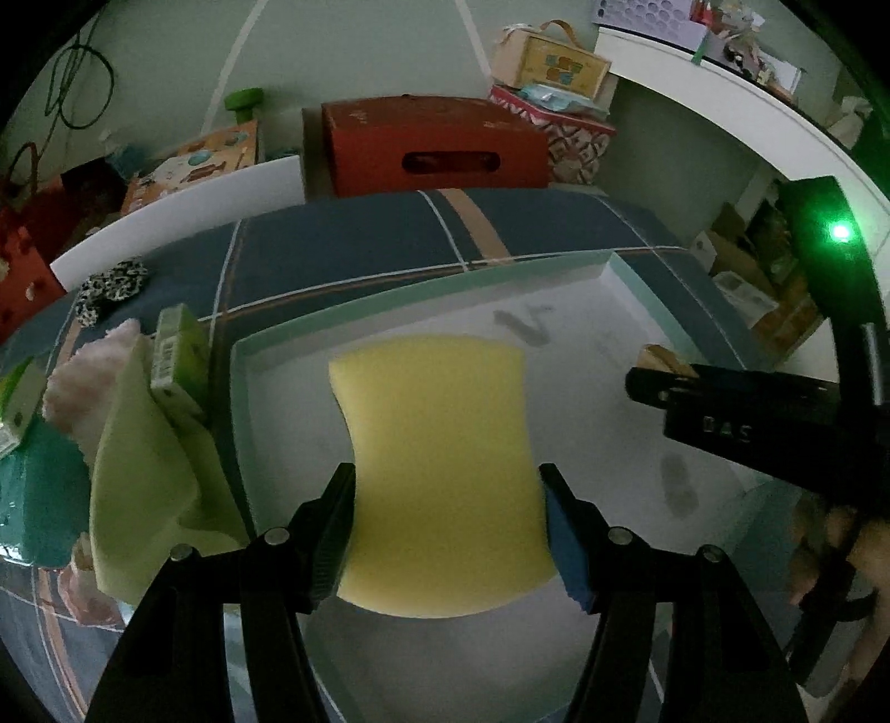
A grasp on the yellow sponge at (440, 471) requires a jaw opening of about 5.6 cm.
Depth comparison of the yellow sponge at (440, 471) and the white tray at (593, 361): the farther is the white tray.
